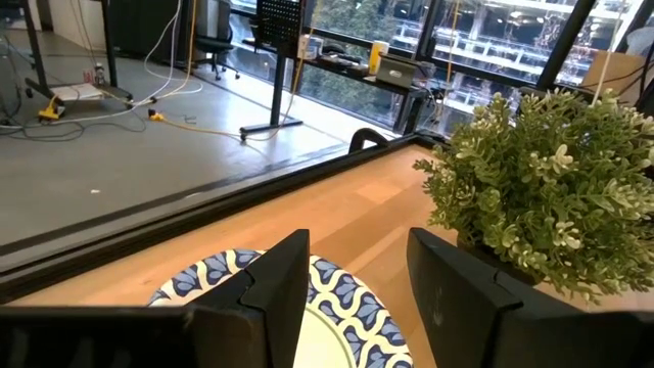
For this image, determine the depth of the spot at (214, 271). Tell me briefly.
Approximately 0.261 meters.
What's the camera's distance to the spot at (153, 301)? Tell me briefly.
0.223 meters.
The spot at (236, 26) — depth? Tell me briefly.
The spot at (236, 26) sits about 3.910 meters away.
